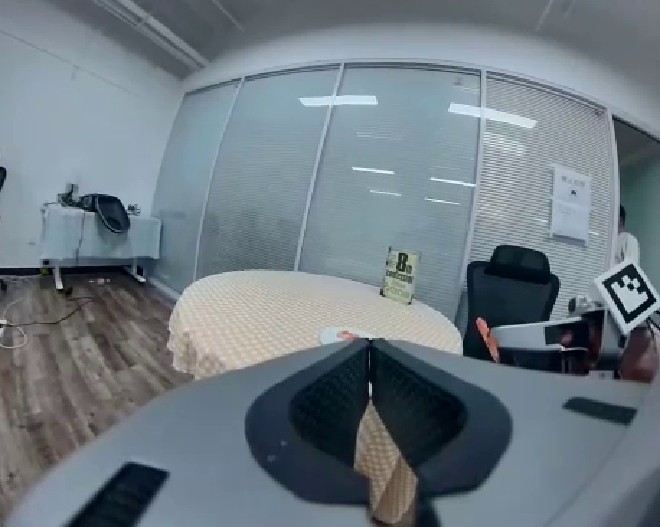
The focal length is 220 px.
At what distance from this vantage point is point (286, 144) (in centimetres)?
154.3

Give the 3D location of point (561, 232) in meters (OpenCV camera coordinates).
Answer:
(1.431, -0.149, 0.901)

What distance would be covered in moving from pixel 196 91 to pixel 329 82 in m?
1.80

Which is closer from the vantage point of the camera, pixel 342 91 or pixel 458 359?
pixel 458 359

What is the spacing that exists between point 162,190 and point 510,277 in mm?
3263

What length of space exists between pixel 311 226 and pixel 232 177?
902 millimetres

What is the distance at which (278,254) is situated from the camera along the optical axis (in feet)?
5.26

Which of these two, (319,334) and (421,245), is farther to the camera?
(421,245)

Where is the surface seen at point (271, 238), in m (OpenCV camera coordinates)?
(-0.440, -0.184, 1.622)

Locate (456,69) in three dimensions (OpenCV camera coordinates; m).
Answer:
(0.873, -1.390, 1.028)

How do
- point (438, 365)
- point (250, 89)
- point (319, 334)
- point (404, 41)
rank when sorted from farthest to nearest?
point (250, 89) → point (404, 41) → point (319, 334) → point (438, 365)

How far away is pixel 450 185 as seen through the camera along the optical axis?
1.15m

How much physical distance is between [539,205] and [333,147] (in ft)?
4.75

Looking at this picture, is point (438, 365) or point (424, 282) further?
point (424, 282)

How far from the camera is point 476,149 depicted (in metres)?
1.06

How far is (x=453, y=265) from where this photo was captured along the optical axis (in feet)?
3.89

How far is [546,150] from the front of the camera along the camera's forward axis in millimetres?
876

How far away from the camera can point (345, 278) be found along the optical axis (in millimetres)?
1439

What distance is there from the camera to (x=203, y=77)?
74.00 inches

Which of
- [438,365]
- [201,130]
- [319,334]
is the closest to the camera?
[438,365]

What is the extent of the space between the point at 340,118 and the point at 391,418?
5.597 ft

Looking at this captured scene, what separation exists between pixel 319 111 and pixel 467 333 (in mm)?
1804

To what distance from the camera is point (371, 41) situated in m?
1.23
